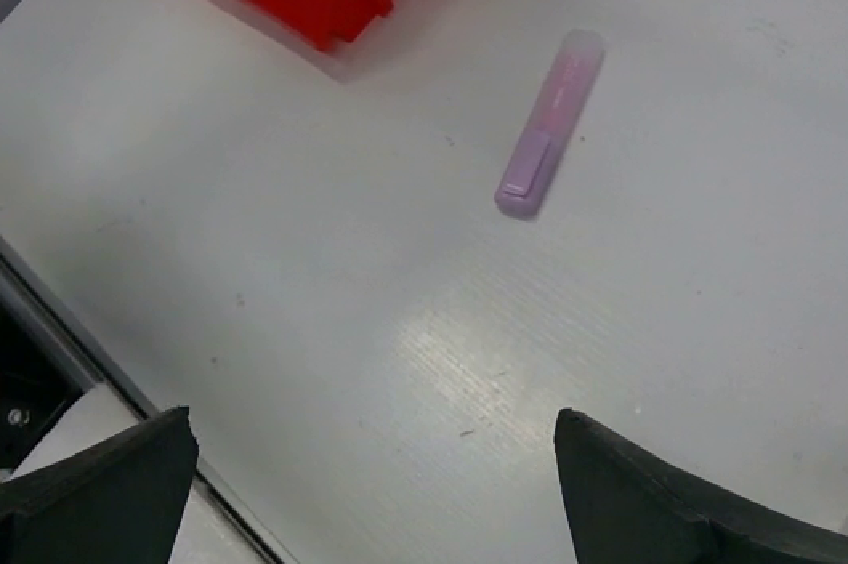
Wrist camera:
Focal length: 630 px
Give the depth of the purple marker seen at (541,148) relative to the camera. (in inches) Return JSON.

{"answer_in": 13.5}

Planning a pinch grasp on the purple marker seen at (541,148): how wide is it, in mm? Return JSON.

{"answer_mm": 24}

